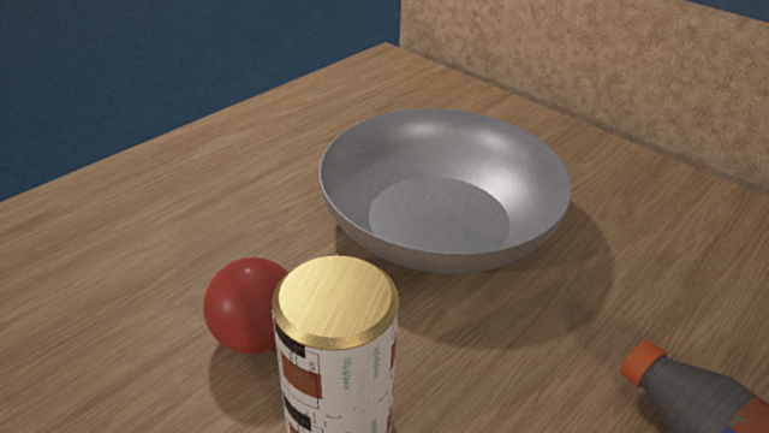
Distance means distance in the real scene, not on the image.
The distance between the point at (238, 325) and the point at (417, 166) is 0.277 metres.
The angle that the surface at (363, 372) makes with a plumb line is 0°.
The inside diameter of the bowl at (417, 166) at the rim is 0.211 metres.
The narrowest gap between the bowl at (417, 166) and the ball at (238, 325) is 0.061 metres.
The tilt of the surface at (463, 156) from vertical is 51°.
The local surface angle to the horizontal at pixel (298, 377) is 90°.
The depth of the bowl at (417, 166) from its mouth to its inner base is 0.053 metres.
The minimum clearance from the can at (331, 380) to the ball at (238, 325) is 0.030 metres.
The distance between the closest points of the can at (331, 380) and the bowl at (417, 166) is 0.087 metres.
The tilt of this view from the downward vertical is 51°.
